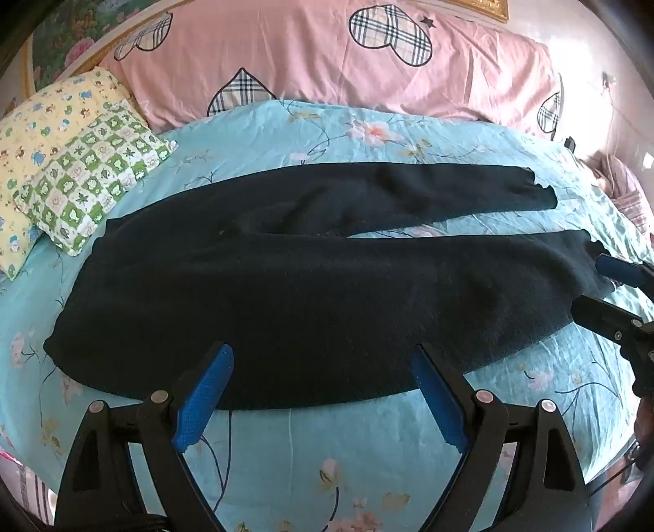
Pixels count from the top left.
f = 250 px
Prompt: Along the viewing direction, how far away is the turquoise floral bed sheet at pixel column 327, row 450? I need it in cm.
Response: 12.4 centimetres

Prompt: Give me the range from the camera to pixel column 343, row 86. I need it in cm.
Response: 46.5 centimetres

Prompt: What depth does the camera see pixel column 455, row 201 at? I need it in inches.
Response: 10.8 inches

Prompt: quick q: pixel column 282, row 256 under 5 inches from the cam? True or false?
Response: false

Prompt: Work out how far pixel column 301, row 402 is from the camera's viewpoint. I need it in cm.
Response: 14.5 centimetres

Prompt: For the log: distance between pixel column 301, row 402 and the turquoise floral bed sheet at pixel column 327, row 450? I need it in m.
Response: 0.036 metres

